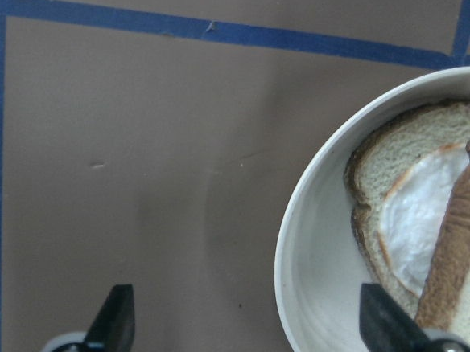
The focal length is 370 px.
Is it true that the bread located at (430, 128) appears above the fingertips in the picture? Yes.
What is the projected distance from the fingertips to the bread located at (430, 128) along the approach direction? 0.7 centimetres.
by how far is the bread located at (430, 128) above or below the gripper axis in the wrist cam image Up by 7.1 centimetres.
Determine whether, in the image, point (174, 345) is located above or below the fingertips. Below.
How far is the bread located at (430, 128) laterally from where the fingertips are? Right by 8.1 centimetres.
